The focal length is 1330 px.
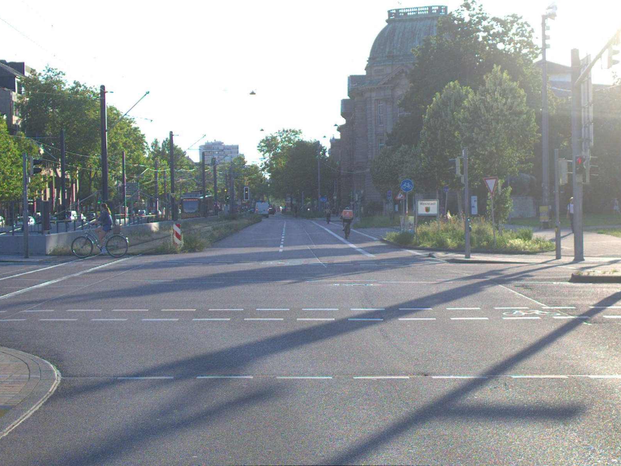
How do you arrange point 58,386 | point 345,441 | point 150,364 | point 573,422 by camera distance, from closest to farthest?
1. point 345,441
2. point 573,422
3. point 58,386
4. point 150,364

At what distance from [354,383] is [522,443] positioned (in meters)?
3.17

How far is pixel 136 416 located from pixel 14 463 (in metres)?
2.00

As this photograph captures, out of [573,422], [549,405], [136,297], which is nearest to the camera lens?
[573,422]

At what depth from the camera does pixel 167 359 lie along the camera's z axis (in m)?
13.5

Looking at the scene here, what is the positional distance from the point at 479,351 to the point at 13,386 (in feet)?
17.1

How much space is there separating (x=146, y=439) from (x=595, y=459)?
2.90 m

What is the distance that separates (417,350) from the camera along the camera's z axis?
14415 mm

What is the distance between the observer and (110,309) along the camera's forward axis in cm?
2011

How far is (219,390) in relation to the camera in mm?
11227

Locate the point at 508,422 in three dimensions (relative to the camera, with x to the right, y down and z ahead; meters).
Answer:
(1.42, 1.35, 9.55)

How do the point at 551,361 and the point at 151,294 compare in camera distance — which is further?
the point at 151,294

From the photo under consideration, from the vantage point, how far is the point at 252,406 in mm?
10348

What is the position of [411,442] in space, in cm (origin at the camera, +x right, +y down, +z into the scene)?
(67, 138, 882)

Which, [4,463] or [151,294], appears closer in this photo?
[4,463]

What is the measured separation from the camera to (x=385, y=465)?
26.0 ft

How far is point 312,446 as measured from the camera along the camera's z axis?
28.2ft

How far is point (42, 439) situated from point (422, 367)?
497 centimetres

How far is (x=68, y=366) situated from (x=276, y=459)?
17.4 ft

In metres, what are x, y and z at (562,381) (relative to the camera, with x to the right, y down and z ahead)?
(2.24, 1.31, 11.83)

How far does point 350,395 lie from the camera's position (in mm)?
11001

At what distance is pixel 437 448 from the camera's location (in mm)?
8540
